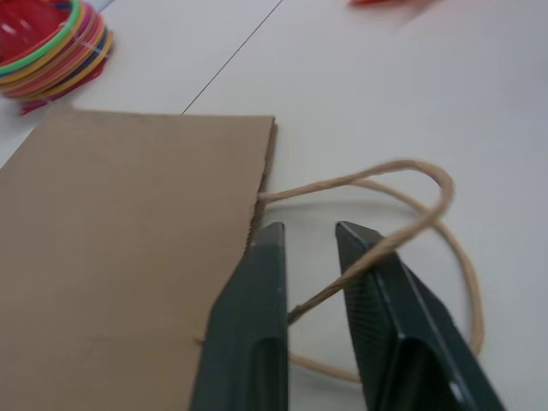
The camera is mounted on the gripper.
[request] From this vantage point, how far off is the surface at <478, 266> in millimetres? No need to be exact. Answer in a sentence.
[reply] The distance from the camera to the surface at <478, 266> comes out to 132 millimetres.
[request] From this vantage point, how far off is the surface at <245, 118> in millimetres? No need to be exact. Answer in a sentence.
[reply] The distance from the camera to the surface at <245, 118> comes out to 215 millimetres.
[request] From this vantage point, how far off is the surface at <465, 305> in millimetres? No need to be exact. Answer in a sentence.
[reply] The distance from the camera to the surface at <465, 305> comes out to 125 millimetres.
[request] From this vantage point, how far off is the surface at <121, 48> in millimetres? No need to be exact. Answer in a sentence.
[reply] The distance from the camera to the surface at <121, 48> comes out to 368 millimetres.
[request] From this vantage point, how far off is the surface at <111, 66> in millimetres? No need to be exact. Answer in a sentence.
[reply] The distance from the camera to the surface at <111, 66> comes out to 350 millimetres.
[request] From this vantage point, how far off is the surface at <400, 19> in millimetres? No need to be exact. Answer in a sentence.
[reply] The distance from the camera to the surface at <400, 19> comes out to 240 millimetres.
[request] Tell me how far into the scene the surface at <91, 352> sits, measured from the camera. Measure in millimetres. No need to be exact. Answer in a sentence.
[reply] The surface at <91, 352> appears at a camera distance of 154 millimetres.
